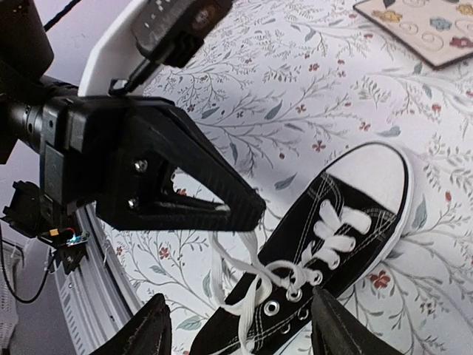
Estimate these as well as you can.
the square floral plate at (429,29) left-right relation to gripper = right
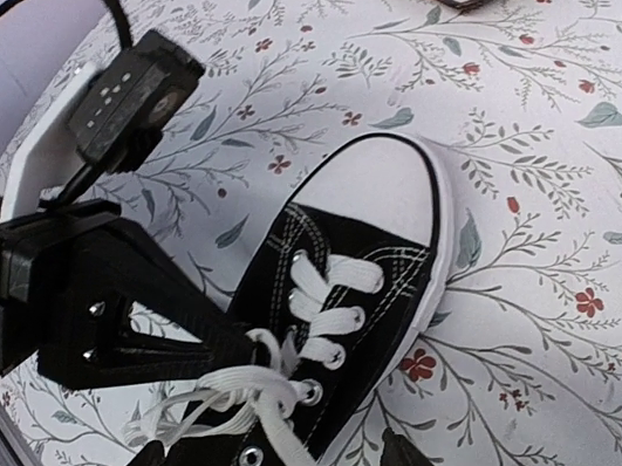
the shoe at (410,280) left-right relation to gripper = right
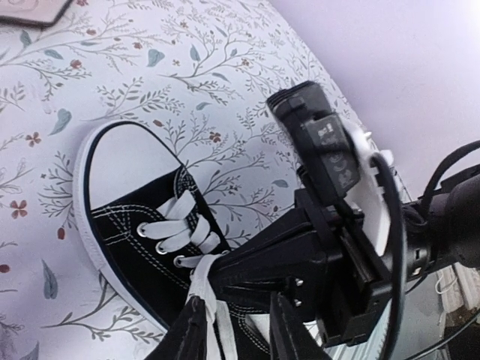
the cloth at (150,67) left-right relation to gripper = left
